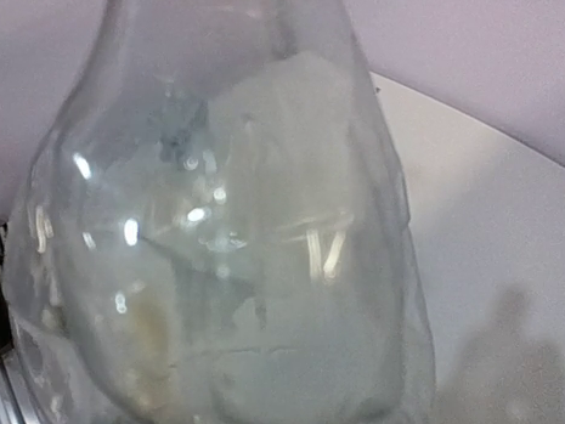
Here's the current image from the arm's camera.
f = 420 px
The surface at (416, 35) or the surface at (526, 3), farther from camera?
=> The surface at (416, 35) lies farther out.
distance from the surface at (465, 148) to the surface at (416, 35)?
=> approx 22.1 cm
which one closer to camera, the surface at (546, 69) or the surface at (407, 327)?
=> Closer: the surface at (407, 327)
